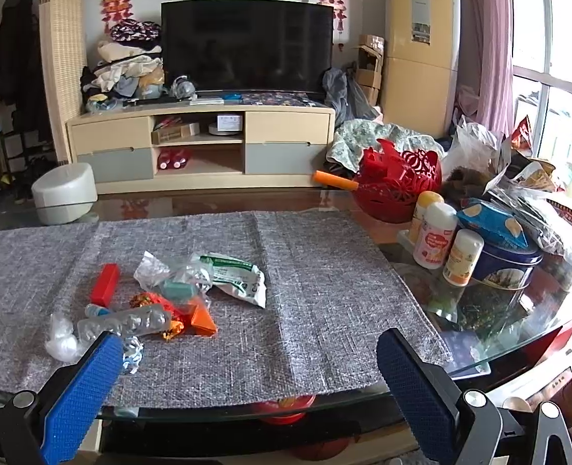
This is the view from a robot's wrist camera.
farther from camera: the red box at [105, 283] than the blue tin at [500, 269]? Yes or no?
no
Camera-to-red basket at [398, 187] range?
542 mm
What is the distance between the camera and the blister pack at [129, 321]?
282 mm
